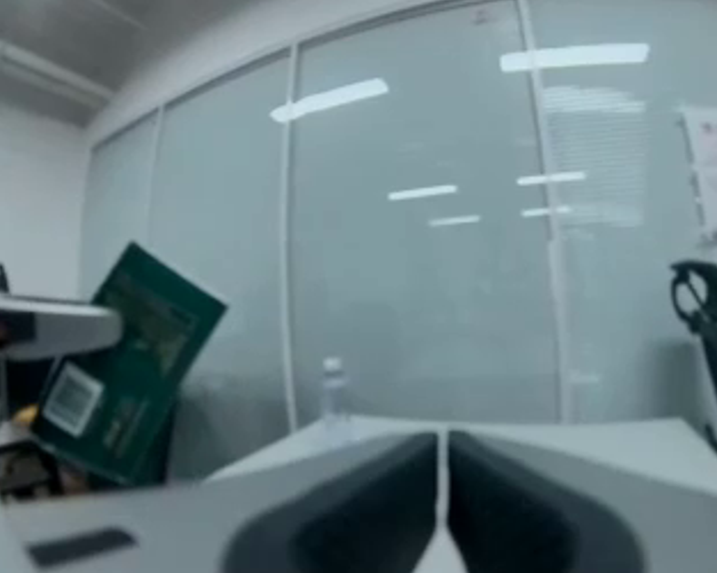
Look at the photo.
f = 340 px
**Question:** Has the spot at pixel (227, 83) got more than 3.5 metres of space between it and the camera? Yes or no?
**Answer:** No.

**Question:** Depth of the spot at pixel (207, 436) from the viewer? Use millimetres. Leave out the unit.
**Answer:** 1765

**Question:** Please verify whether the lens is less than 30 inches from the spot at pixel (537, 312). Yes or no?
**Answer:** No.

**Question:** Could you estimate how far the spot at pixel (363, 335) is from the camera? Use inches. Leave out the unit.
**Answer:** 52.5

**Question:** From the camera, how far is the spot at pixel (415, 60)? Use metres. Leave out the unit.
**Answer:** 1.258

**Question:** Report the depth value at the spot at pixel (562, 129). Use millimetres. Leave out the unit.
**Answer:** 989

